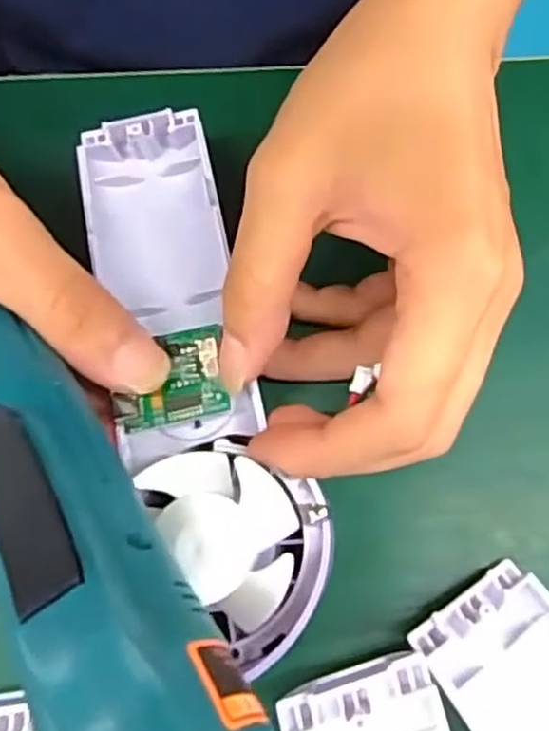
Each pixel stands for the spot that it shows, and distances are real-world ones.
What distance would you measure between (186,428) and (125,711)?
98mm

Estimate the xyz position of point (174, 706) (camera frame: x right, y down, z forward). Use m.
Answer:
(-0.015, 0.058, 0.130)

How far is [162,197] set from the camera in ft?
0.795

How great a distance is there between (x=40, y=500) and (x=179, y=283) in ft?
0.333

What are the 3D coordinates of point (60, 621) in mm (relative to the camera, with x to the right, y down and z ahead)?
(-36, 44, 134)

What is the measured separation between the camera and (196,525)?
0.180 m

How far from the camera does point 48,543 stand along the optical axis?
144 millimetres

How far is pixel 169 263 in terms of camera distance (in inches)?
9.29

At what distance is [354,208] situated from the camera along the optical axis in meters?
0.174

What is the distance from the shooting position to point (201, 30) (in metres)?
0.336

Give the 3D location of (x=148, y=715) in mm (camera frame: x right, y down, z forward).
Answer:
(-19, 58, 129)

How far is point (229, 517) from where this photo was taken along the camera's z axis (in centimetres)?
18.3

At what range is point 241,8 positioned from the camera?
0.320 meters

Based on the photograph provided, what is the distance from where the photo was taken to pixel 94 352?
19.4cm
